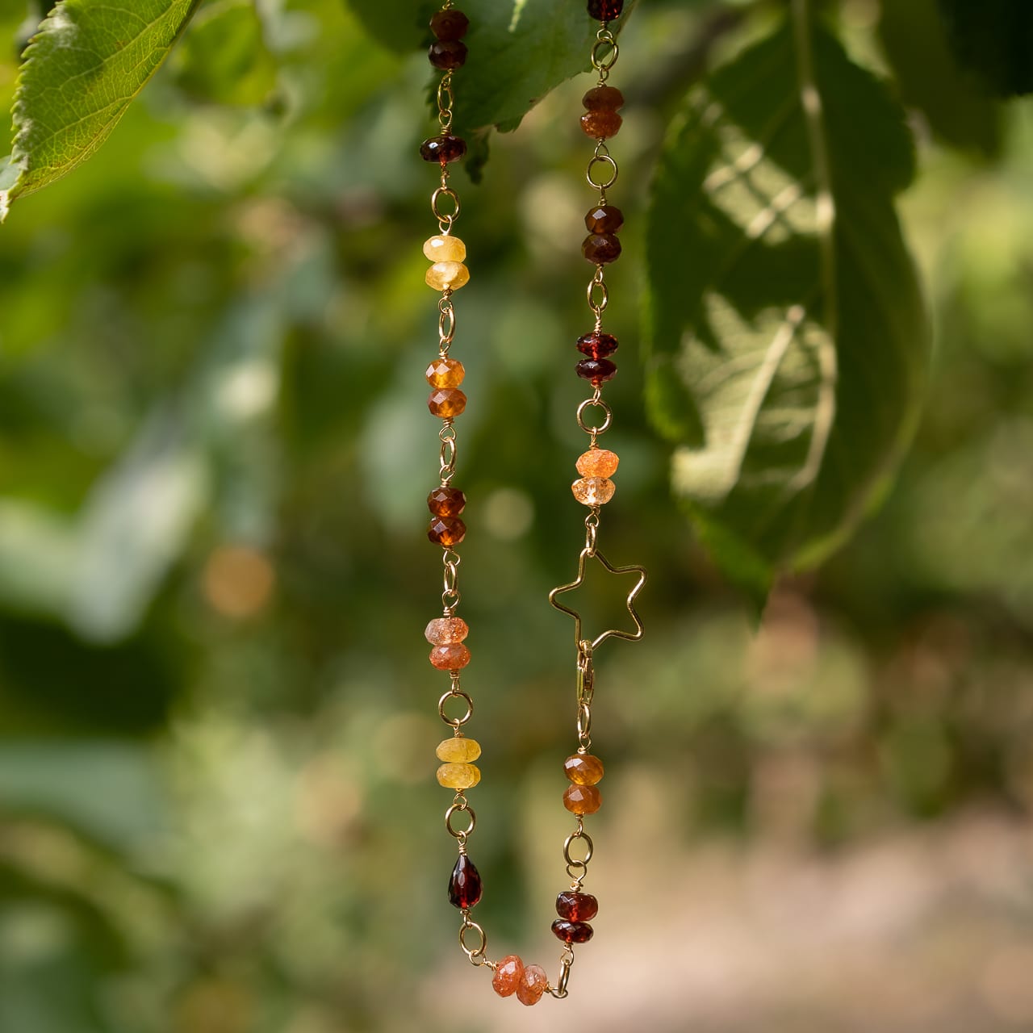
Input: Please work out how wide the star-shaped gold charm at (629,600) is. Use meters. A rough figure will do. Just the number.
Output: 0.01
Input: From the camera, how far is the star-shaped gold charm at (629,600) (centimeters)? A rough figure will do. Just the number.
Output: 20
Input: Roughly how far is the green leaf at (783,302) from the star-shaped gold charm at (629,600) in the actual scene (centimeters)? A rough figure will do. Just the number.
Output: 4
